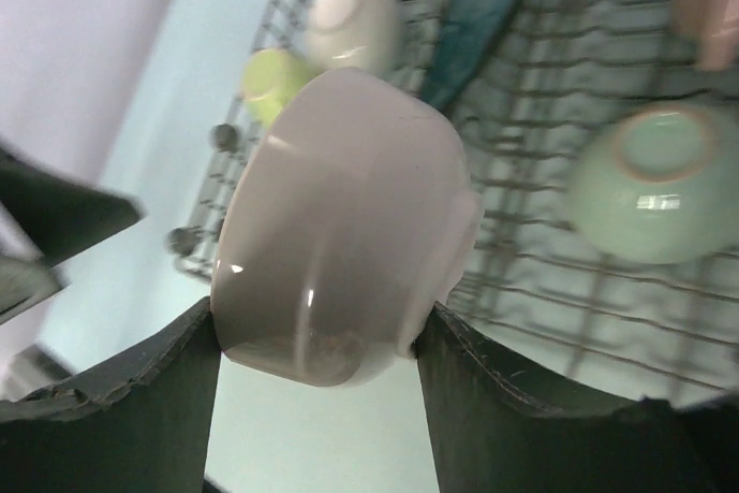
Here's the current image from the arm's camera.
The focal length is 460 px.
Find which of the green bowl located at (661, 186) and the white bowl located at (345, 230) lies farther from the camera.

the green bowl

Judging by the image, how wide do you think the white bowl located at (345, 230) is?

6.6 cm

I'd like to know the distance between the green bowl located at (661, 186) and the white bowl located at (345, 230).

26.5 cm

